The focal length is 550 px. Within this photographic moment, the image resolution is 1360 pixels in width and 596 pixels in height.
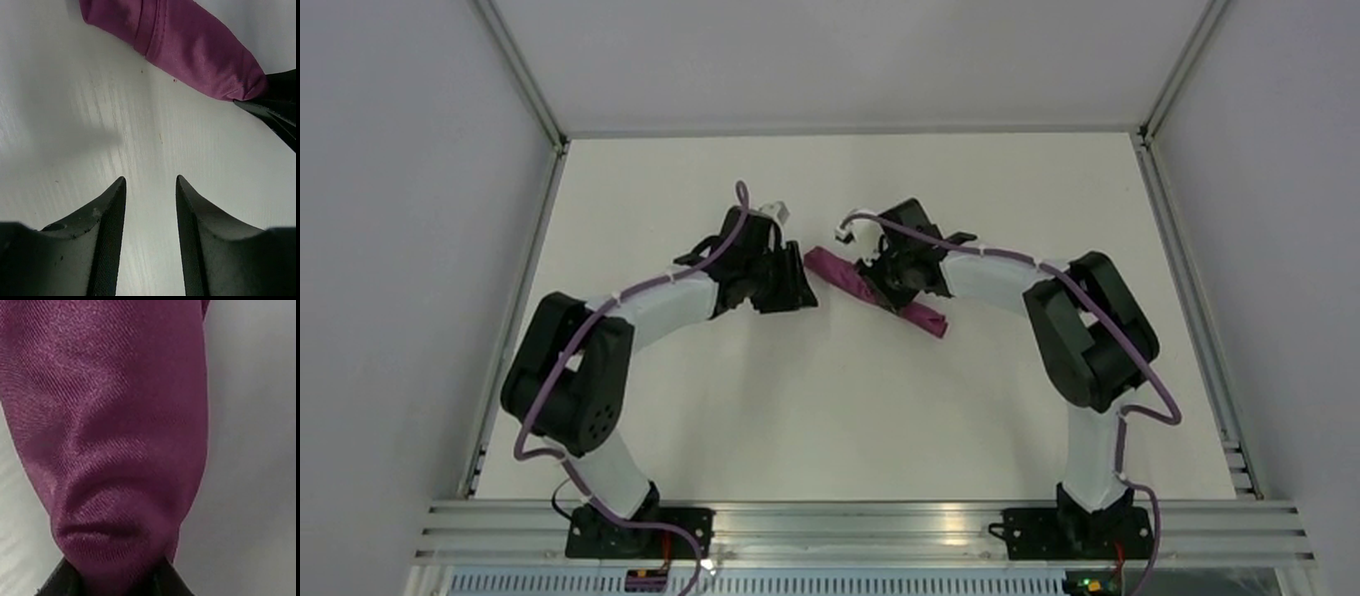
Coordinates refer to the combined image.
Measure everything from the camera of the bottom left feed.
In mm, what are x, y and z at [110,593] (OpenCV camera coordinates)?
(-8, 31, 114)

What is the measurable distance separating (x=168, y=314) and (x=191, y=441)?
0.087 feet

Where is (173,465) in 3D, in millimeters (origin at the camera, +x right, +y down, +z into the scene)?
(5, 4, 115)

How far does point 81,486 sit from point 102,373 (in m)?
0.023

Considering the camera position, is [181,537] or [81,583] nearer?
[81,583]

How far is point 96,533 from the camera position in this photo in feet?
0.367

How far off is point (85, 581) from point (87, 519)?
1.4 centimetres

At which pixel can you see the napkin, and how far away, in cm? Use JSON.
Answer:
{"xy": [96, 342], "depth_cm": 10.7}

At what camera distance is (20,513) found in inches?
5.77

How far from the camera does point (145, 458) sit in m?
0.111

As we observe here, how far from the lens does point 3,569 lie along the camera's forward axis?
0.491 ft

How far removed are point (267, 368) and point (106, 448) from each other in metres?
0.055

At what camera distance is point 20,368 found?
11.3cm

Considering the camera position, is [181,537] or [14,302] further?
[181,537]

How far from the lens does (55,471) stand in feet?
0.379

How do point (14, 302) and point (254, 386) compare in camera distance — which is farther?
point (254, 386)

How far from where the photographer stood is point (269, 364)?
0.468ft

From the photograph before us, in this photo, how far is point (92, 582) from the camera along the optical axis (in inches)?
4.47
